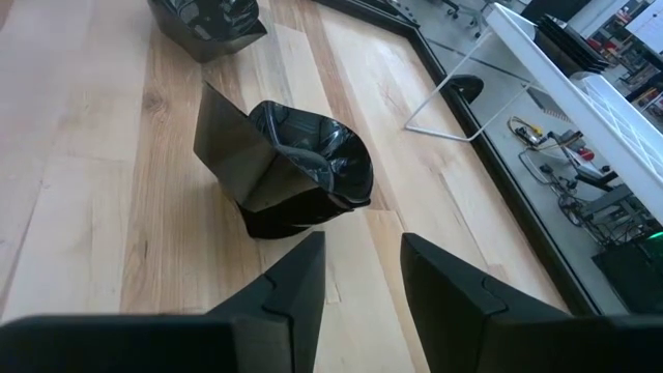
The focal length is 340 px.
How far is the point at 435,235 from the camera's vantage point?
32.2 cm

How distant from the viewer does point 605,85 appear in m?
0.336

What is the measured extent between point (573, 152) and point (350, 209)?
3956 millimetres

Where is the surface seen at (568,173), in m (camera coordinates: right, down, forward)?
(2.261, -0.137, 3.187)

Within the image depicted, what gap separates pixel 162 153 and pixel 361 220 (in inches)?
6.40

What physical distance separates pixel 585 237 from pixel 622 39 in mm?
2700

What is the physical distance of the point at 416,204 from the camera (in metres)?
0.336

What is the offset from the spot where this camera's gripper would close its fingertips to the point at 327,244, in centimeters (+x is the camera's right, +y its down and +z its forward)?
(-1.4, 2.4, 14.8)

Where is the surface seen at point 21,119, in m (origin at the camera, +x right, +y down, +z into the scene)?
(-0.190, -0.042, 0.203)

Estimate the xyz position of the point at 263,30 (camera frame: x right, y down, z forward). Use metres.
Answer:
(-0.068, -0.155, 0.330)

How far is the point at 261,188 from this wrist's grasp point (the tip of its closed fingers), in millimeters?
76

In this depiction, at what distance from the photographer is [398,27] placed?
1.951 ft

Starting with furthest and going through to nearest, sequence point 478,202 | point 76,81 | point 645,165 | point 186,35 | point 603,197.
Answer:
point 603,197 > point 478,202 > point 186,35 > point 76,81 > point 645,165

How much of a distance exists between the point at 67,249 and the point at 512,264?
0.378 meters

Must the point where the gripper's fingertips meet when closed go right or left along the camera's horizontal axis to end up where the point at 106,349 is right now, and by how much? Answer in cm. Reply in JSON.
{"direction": "left", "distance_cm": 3.5}

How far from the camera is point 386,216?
1.005 ft

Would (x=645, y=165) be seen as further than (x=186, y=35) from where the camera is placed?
No

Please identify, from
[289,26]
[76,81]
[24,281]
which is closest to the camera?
[24,281]

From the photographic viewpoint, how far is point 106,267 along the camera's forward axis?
0.588 feet

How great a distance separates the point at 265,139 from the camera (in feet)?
0.508

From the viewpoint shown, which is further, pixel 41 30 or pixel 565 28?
pixel 565 28

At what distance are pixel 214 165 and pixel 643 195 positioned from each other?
25.8 centimetres

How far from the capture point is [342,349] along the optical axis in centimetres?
21.3

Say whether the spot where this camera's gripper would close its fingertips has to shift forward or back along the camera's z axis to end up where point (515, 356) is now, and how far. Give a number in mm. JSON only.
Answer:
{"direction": "back", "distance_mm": 58}

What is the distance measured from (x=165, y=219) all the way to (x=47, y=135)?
0.089m

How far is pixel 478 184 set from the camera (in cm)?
41.7

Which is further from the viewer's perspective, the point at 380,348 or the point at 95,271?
the point at 380,348
